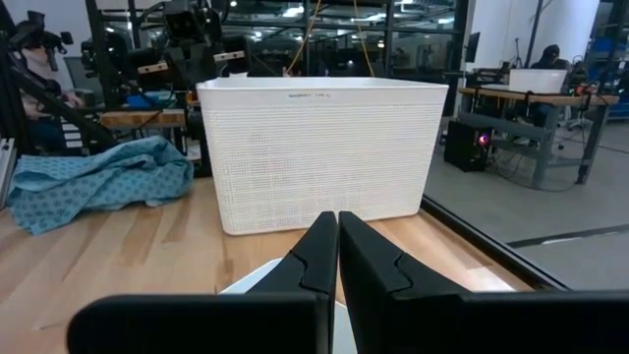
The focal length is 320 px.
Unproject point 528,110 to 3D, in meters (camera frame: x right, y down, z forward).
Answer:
(2.200, -0.681, 3.247)

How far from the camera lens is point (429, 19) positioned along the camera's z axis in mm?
4664

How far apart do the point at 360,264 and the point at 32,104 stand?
0.822m

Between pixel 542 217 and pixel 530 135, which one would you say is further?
pixel 530 135

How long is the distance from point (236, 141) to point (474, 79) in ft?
12.626

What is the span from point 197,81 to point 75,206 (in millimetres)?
285

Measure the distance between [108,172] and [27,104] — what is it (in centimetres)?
26.6

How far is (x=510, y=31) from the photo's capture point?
3.635m

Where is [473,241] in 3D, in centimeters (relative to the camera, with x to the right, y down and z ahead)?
(23.4, 9.3, 46.5)

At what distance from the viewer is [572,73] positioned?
2957 mm

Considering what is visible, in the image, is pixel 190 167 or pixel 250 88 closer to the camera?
pixel 250 88

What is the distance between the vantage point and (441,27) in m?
4.691

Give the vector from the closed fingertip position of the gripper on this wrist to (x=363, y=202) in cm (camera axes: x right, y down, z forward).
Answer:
(7.0, 2.1, 40.5)

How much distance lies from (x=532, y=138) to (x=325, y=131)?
3368 millimetres

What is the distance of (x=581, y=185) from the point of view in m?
3.194

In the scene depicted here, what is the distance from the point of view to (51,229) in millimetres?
496

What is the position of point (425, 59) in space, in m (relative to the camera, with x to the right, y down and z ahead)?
(1.681, -1.763, 4.783)

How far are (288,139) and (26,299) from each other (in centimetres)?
35.1

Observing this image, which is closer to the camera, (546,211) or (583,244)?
(583,244)

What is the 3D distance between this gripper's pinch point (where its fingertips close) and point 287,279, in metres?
0.048

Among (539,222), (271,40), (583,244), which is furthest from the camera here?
(271,40)

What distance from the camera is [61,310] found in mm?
339

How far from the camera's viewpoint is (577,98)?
8.842ft

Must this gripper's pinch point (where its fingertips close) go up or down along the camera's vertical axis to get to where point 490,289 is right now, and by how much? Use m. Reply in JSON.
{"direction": "down", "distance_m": 0.112}

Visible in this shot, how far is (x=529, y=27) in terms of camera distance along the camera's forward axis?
3598 millimetres

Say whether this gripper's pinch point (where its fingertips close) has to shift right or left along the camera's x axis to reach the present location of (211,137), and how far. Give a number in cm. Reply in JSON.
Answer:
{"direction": "left", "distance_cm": 14.1}

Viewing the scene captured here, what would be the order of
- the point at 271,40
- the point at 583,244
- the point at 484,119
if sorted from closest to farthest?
1. the point at 583,244
2. the point at 484,119
3. the point at 271,40
